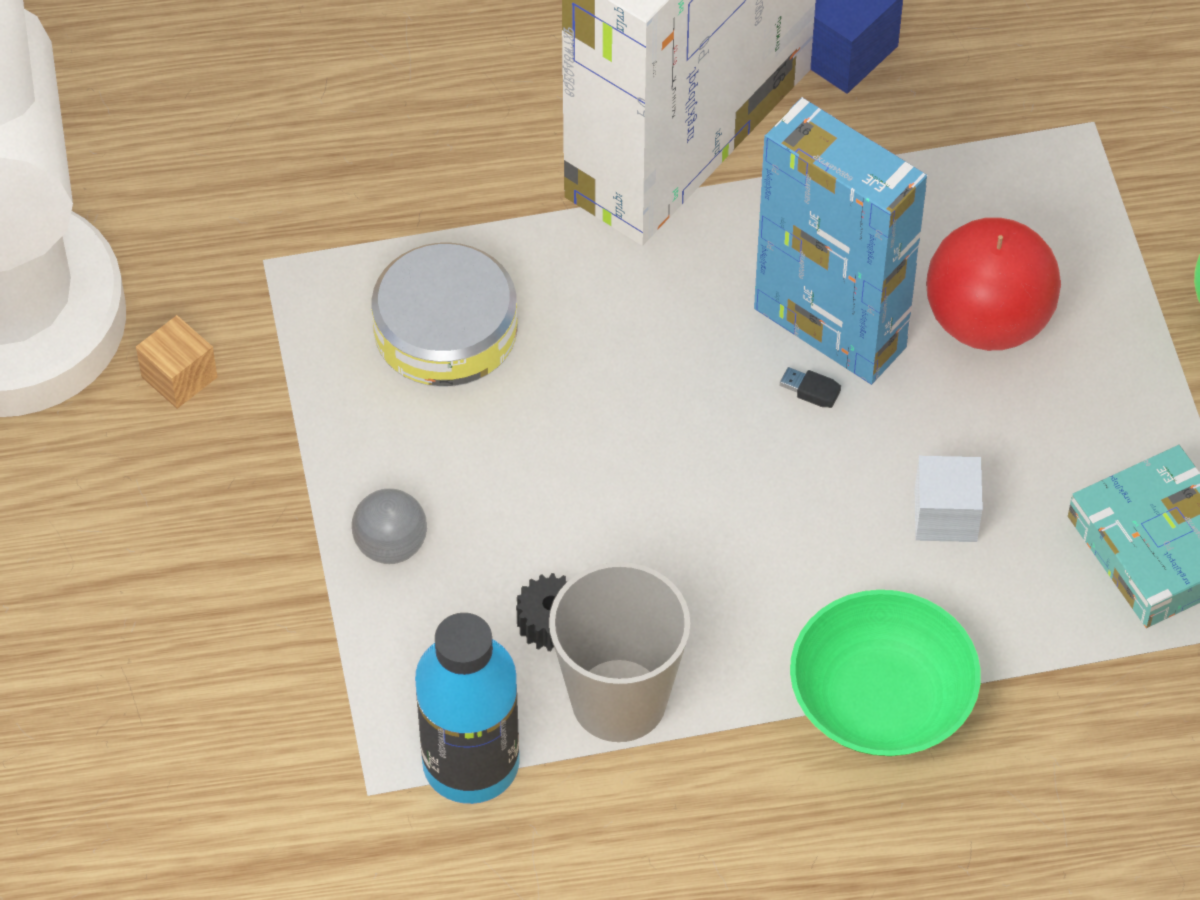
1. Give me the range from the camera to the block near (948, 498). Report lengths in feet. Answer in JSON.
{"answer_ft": 6.8}
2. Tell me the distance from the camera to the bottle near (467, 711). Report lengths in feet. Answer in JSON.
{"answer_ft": 6.4}
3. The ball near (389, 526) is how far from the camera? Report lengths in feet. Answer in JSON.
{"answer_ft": 6.8}
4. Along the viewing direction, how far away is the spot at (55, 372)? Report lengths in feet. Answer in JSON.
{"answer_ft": 7.0}
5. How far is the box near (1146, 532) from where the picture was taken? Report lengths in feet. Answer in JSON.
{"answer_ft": 6.8}
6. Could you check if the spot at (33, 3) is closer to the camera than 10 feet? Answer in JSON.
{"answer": true}
